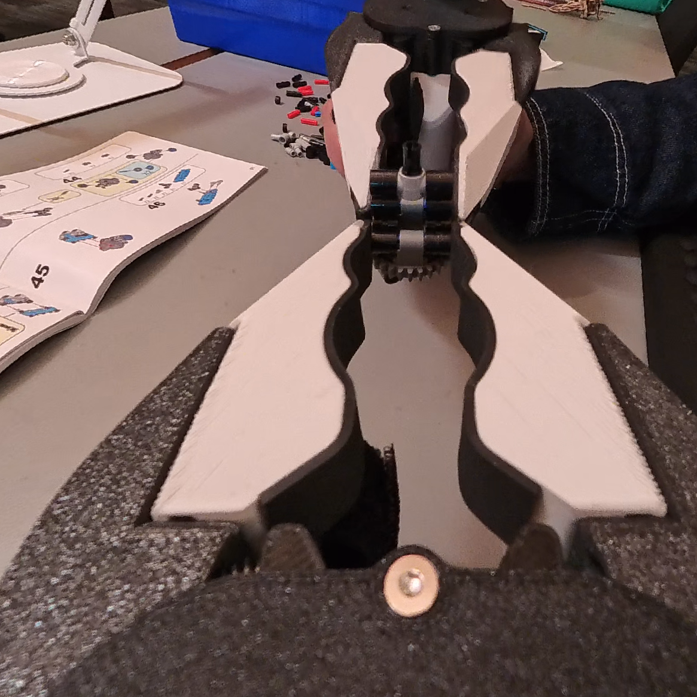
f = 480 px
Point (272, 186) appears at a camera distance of 0.37 m.
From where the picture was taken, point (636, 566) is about 0.06 m away.
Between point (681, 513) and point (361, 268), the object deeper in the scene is point (361, 268).
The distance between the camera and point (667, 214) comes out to 0.31 m.
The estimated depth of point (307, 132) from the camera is 0.43 m.
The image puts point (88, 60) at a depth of 0.50 m.
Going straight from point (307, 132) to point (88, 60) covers 0.26 m.
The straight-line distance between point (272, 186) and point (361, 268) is 0.28 m.
